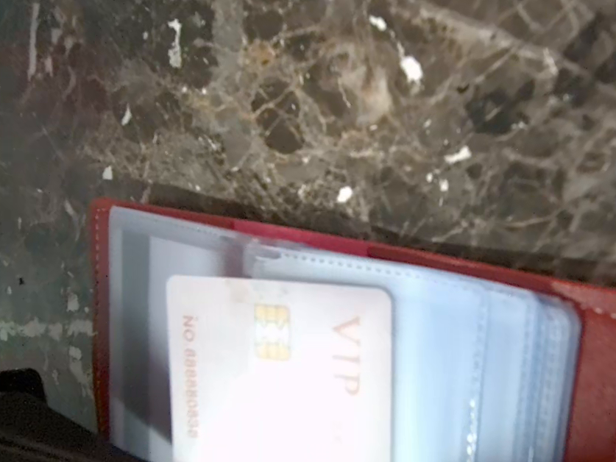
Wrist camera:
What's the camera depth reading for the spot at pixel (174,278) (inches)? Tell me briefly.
5.2 inches, roughly.

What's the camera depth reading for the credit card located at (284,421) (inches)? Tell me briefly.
4.4 inches, roughly.

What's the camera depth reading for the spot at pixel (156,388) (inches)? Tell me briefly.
5.8 inches, roughly.

